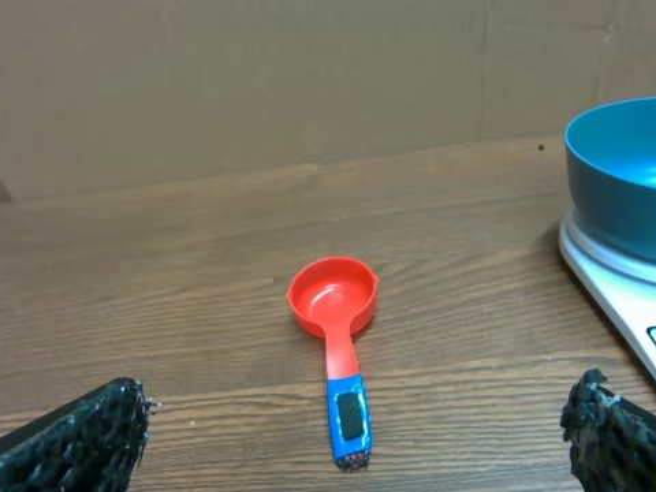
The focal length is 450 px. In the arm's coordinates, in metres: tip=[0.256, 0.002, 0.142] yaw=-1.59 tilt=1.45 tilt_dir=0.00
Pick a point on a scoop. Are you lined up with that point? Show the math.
Scoop: pixel (331, 291)
Where the gripper would land if it went straight down: below the picture
Offset right in the picture ≈ -0.038 m
Offset up in the picture ≈ 0.204 m
Picture right, in the arm's axes = (cos(yaw), sin(yaw)) = (cos(-1.59), sin(-1.59)) = (-0.019, -1.000)
Picture up, in the arm's axes = (-sin(yaw), cos(yaw)) = (1.000, -0.019)
Move = offset right × picture right + offset up × picture up = -0.038 × (-0.019, -1.000) + 0.204 × (1.000, -0.019) = (0.205, 0.034) m
Target = tip + move = (0.256, 0.002) + (0.205, 0.034) = (0.461, 0.036) m
Distance to move = √(0.205² + 0.034²) = 0.208 m
Lined up (within 0.02 m)? 0.208 ≥ 0.02, so no
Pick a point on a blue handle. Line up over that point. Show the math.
Blue handle: pixel (347, 394)
Where the gripper would land if it went straight down: below the picture
Offset right in the picture ≈ -0.022 m
Offset up in the picture ≈ 0.108 m
Picture right, in the arm's axes = (cos(yaw), sin(yaw)) = (cos(-1.59), sin(-1.59)) = (-0.019, -1.000)
Picture up, in the arm's axes = (-sin(yaw), cos(yaw)) = (1.000, -0.019)
Move = offset right × picture right + offset up × picture up = -0.022 × (-0.019, -1.000) + 0.108 × (1.000, -0.019) = (0.108, 0.020) m
Target = tip + move = (0.256, 0.002) + (0.108, 0.020) = (0.364, 0.022) m
Distance to move = √(0.108² + 0.020²) = 0.110 m
Lined up before the move (within 0.02 m)? 0.110 ≥ 0.02, so no
